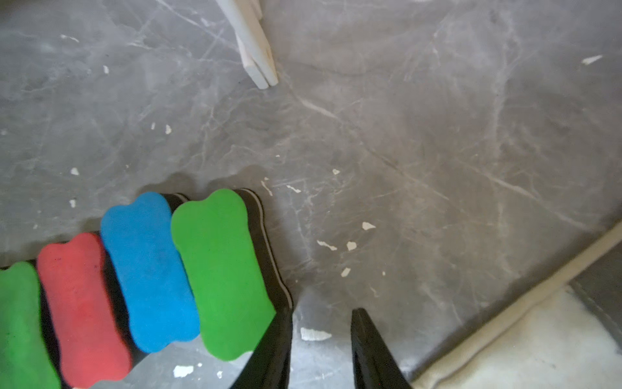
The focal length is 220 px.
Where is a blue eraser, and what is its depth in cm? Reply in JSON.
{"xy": [145, 258], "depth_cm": 10.8}
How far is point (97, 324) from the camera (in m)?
0.11
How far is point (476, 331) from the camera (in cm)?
11.0
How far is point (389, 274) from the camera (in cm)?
11.5
